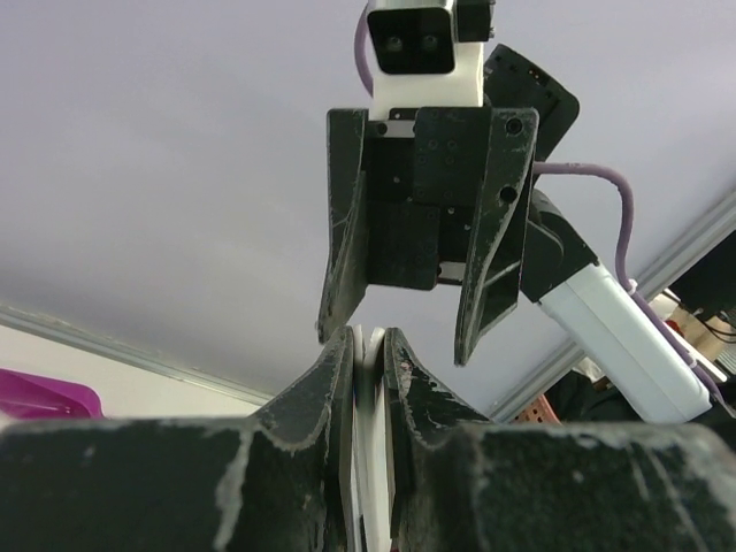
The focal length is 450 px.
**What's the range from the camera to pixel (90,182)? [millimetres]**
540

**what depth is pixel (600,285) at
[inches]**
13.2

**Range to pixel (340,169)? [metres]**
0.231

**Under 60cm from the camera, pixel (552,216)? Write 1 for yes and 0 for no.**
1

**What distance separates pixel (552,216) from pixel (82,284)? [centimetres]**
61.0

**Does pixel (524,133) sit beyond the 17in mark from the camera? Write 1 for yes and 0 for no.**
0

